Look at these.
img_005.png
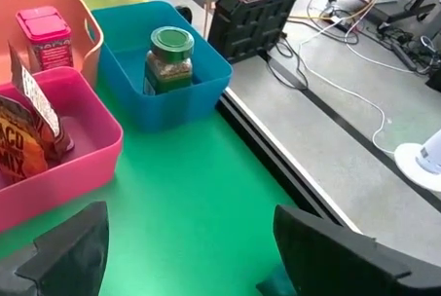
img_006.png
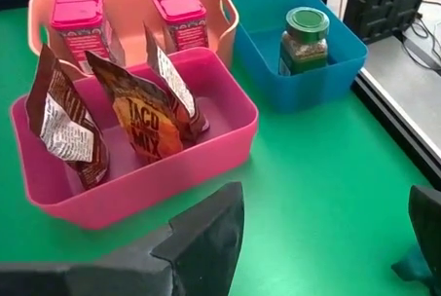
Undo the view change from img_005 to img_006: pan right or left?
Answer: right
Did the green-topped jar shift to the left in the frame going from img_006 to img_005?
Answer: yes
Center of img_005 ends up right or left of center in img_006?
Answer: right
